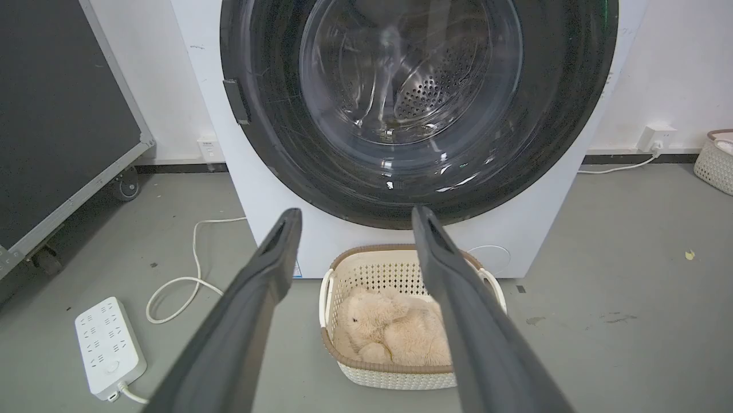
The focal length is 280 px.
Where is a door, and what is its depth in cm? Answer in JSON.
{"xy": [275, 132], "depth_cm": 41.9}
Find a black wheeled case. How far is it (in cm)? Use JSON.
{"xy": [56, 115], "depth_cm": 74.3}
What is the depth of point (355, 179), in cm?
46.7
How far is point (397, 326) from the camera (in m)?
0.494
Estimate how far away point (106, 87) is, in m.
0.897
